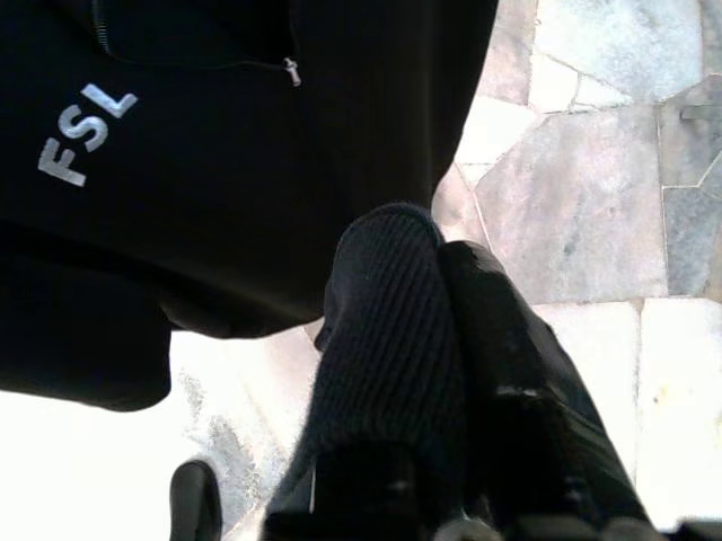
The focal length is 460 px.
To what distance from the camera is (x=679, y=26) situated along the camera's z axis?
2.859 feet

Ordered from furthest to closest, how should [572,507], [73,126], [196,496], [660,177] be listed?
[660,177]
[196,496]
[73,126]
[572,507]

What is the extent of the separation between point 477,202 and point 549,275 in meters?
0.169

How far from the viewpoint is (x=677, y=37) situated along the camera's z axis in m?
0.863

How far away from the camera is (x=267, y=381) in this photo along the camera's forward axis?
70.1 cm

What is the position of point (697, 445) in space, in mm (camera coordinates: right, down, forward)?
(466, 251, 635)

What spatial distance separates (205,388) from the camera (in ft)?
2.325

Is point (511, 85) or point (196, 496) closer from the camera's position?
point (196, 496)

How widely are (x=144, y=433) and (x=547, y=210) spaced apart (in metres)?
0.734

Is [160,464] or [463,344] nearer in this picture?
[463,344]

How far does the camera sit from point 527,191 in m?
0.783

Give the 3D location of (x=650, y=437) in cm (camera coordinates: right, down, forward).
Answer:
(40.6, 24.3, 64.1)

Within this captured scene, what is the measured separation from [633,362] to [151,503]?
73.3cm

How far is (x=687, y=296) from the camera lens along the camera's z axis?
2.290ft

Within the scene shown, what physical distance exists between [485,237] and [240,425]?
487 mm

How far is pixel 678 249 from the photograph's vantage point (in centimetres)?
72.6

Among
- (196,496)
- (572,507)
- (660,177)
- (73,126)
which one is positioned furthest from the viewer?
(660,177)

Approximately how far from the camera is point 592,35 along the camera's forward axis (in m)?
0.878

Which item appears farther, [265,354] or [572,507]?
[265,354]

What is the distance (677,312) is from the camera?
0.692 meters

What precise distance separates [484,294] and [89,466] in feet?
2.665

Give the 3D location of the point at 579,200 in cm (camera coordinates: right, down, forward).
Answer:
(36.6, -11.0, 77.0)

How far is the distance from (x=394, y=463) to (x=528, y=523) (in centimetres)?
1.8
